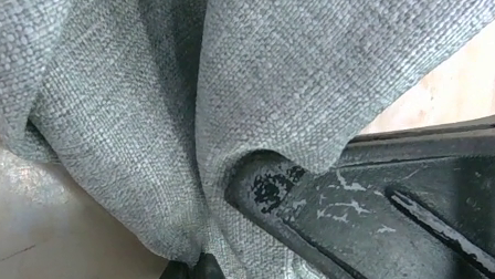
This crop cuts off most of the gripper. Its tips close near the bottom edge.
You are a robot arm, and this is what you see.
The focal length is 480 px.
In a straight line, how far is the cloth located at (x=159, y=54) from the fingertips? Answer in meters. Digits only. 0.065
